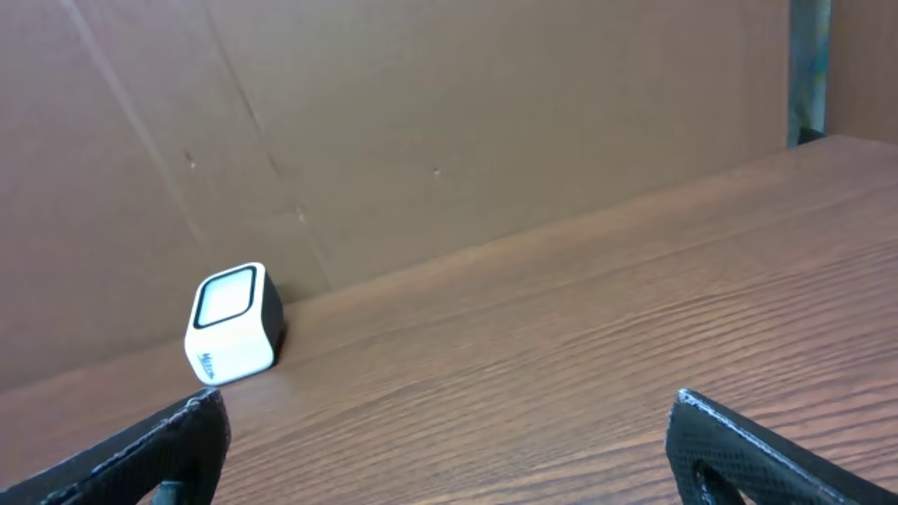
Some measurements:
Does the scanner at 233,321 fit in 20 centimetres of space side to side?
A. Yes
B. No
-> A. Yes
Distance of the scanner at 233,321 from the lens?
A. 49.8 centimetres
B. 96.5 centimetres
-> A. 49.8 centimetres
